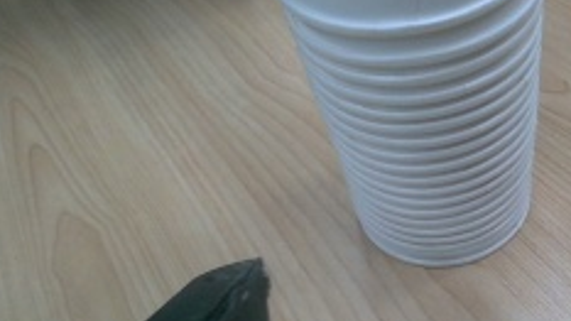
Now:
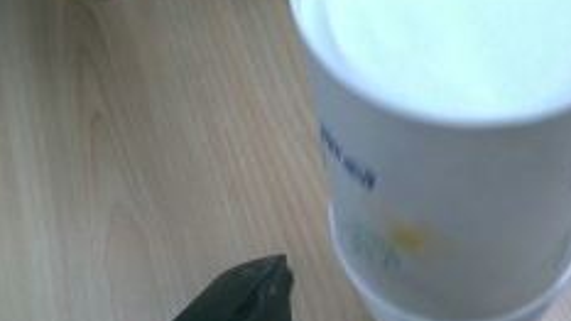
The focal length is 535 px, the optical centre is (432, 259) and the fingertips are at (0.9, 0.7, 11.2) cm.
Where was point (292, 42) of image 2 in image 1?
[225, 45]
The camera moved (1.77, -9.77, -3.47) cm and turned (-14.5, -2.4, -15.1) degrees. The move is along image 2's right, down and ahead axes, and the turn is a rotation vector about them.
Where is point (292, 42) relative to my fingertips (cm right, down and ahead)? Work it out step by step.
Match in image 1: (225, 45)
Lens distortion: small
With the camera's turn undone = (225, 45) rotated by (14.5, 2.4, 15.1) degrees = (310, -182)
Parallax in y = -182 - 42 = -224 px
Pixels from centre = -182 - 259 = -441 px
Depth = (focal length * move down - pixels from centre * move ahead) / parallax = (535 * (-9.77) - (-441) * (-3.47)) / (-224) = (-5226.95 - 1530.27) / (-224) = -6757.22 / (-224) = 30.2 cm
Right of the camera = (x - centre x) * depth / focal length = (292 - 432) * 30.2 / 535 = -7.9 cm
Down from the camera = (y - centre y) * depth / focal length = (42 - 259) * 30.2 / 535 = -12.2 cm
Offset = (right, down, depth) - fingertips = (-7.9, -12.2, 30.2) - (0.9, 0.7, 11.2) = (-8.8, -12.9, 19.0) cm
Between the fingers? no
